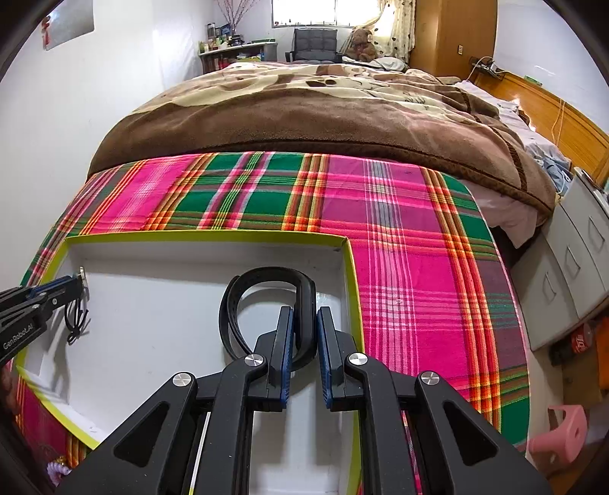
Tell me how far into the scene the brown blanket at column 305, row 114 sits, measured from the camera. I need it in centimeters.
~51.9 centimeters
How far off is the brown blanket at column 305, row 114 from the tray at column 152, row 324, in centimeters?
~57.0 centimeters
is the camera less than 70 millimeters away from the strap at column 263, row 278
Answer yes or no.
no
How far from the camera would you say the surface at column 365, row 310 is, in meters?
~0.144 meters
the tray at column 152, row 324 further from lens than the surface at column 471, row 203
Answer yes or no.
no
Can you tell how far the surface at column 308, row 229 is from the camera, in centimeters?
~18.7 centimeters
